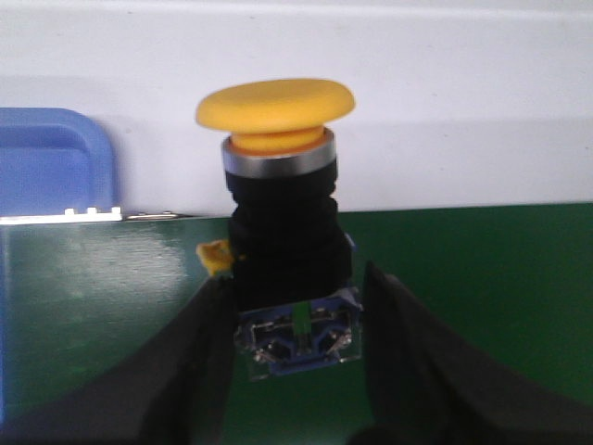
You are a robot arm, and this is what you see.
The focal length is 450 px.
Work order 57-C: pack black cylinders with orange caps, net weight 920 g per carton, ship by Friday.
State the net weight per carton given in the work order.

The net weight per carton is 920 g.

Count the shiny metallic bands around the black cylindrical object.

One band

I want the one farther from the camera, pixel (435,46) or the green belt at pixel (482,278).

pixel (435,46)

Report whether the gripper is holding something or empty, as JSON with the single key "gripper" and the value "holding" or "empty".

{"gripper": "holding"}

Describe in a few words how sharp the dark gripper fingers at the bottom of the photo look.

Blurry and out of focus

